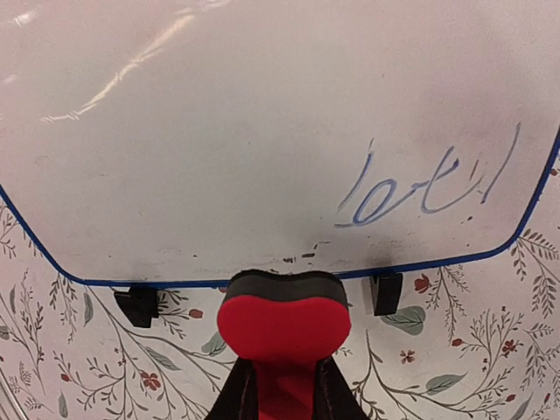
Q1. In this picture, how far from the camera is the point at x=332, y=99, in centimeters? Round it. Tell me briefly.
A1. The range from the camera to the point at x=332, y=99 is 10 cm.

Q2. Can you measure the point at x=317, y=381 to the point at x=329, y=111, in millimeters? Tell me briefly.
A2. The 3D distance between the point at x=317, y=381 and the point at x=329, y=111 comes to 92 mm.

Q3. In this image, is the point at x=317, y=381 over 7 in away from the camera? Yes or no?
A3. no

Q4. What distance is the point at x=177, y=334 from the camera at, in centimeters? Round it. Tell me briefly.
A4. The camera is separated from the point at x=177, y=334 by 18 cm.

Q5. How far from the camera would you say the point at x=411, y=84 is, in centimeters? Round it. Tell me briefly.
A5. The camera sees the point at x=411, y=84 at a depth of 10 cm.

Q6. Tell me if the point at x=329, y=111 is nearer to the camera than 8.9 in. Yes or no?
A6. yes

